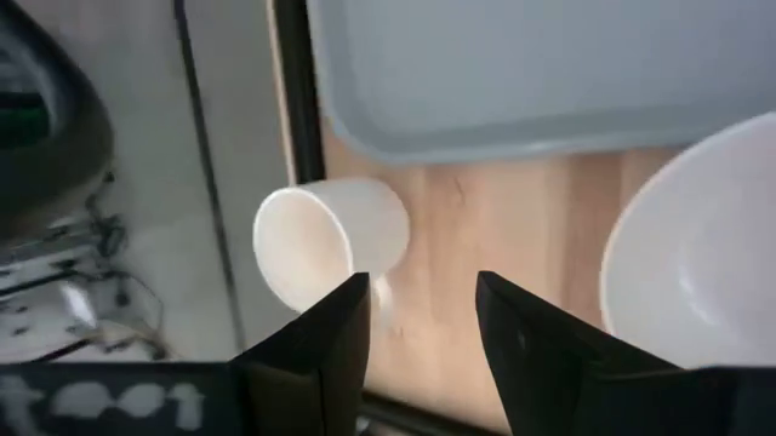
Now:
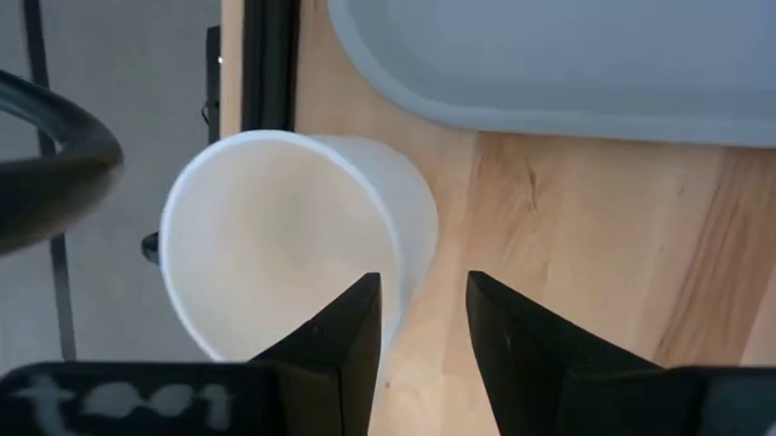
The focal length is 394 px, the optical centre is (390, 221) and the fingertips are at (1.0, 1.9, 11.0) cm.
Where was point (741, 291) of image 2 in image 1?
[601, 247]
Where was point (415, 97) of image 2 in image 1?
[377, 154]
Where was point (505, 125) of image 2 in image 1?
[435, 160]
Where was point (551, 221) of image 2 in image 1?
[476, 214]
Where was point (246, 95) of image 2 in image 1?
[295, 161]
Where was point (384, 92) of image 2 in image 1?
[362, 153]
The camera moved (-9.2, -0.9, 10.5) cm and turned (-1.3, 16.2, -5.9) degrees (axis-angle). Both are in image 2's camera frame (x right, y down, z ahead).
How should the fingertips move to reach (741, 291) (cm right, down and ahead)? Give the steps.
Match in image 1: (601, 247)
Lens distortion: small
Without the rotation = (601, 247) rotated by (1.3, -16.2, 5.9) degrees = (471, 250)
Shift in x = 471 − 741 = -270 px
Pixels from centre = 471 − 390 = 81 px
Depth = (focal length × move right − pixels from centre × move ahead) / shift = (394 × (-9.2) − 81 × 10.5) / (-270) = (-3624.8 − 850.5) / (-270) = -4475.3 / (-270) = 16.6 cm
Right of the camera ≈ 15.0 cm
Down from the camera ≈ 3.0 cm
From the fingertips = (right, down, depth) − fingertips = (15.0, 3.0, 16.6) − (1.0, 1.9, 11.0) = (14.0, 1.1, 5.6) cm
Would closing now pinch that exact spot? no
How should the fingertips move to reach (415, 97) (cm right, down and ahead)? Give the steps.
Match in image 1: (377, 154)
Lens distortion: small
Without the rotation = (377, 154) rotated by (1.3, -16.2, 5.9) degrees = (269, 134)
Shift in x = 269 − 415 = -146 px
Pixels from centre = 269 − 390 = -121 px
Depth = (focal length × move right − pixels from centre × move ahead) / shift = (394 × (-9.2) − (-121) × 10.5) / (-146) = (-3624.8 − (-1270.5)) / (-146) = -2354.3 / (-146) = 16.1 cm
Right of the camera = (x − centre x) × depth / focal length = (415 − 390) × 16.1 / 394 = 1.0 cm
Down from the camera = (y − centre y) × depth / focal length = (97 − 221) × 16.1 / 394 = -5.1 cm
From the fingertips = (right, down, depth) − fingertips = (1.0, -5.1, 16.1) − (1.0, 1.9, 11.0) = (0.0, -7.0, 5.1) cm
Would closing now pinch that exact spot? no
